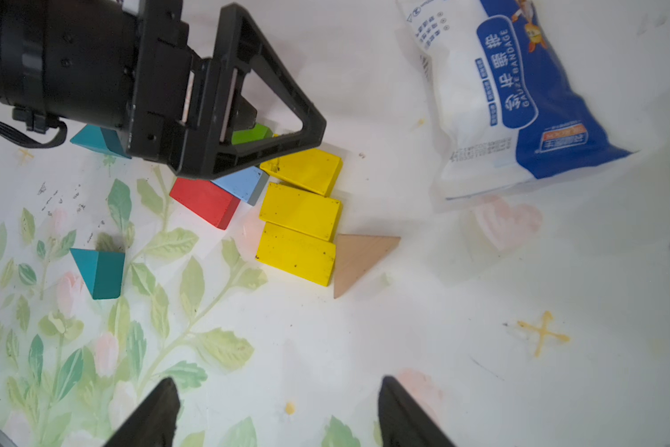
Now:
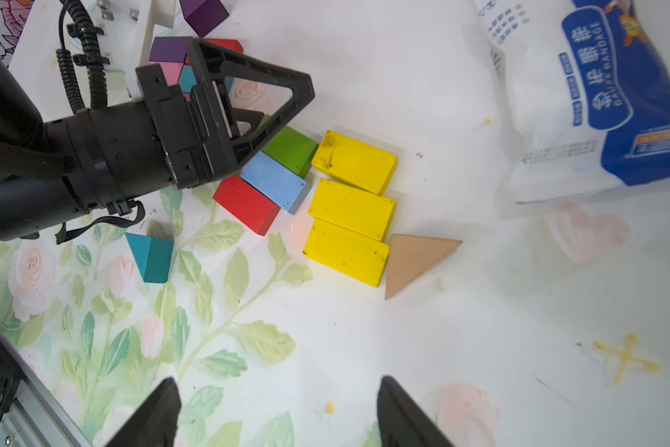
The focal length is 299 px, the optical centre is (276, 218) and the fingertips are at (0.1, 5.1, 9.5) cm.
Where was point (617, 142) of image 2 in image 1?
[527, 139]
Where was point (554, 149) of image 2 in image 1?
[475, 148]
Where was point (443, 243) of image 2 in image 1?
[384, 240]
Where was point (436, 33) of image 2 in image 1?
[371, 37]
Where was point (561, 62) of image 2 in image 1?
[477, 67]
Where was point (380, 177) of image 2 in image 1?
[326, 179]
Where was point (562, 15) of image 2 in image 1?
[476, 23]
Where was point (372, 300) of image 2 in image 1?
[324, 299]
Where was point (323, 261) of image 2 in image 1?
[276, 264]
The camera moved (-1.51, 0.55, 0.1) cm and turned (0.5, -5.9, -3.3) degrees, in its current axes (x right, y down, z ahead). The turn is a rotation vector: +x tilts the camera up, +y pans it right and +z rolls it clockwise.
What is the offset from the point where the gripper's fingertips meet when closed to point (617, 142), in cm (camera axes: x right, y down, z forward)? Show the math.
In image 1: (527, 139)
Lens distortion: small
Without the rotation = (527, 139) rotated by (-0.5, 5.9, 3.3) degrees = (589, 151)
Shift in x = 589 − 617 = -28 px
Pixels from centre = 589 − 276 = 313 px
Depth = (focal length × move right − pixels from centre × move ahead) / shift = (299 × (-1.51) − 313 × 0.1) / (-28) = (-451.49 − 31.3) / (-28) = -482.79 / (-28) = 17.2 cm
Right of the camera ≈ 19.6 cm
Down from the camera ≈ -4.1 cm
From the fingertips = (right, down, depth) − fingertips = (19.6, -4.1, 17.2) − (0.1, 5.1, 9.5) = (19.5, -9.2, 7.7) cm
Would the fingertips close on that exact spot? no
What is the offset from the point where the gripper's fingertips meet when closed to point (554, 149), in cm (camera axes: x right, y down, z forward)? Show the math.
In image 1: (475, 148)
Lens distortion: small
Without the rotation = (475, 148) rotated by (-0.5, 5.9, 3.3) degrees = (526, 159)
Shift in x = 526 − 554 = -28 px
Pixels from centre = 526 − 276 = 250 px
Depth = (focal length × move right − pixels from centre × move ahead) / shift = (299 × (-1.51) − 250 × 0.1) / (-28) = (-451.49 − 25) / (-28) = -476.49 / (-28) = 17.0 cm
Right of the camera ≈ 15.8 cm
Down from the camera ≈ -3.7 cm
From the fingertips = (right, down, depth) − fingertips = (15.8, -3.7, 17.0) − (0.1, 5.1, 9.5) = (15.7, -8.8, 7.5) cm
Would the fingertips close on that exact spot? no
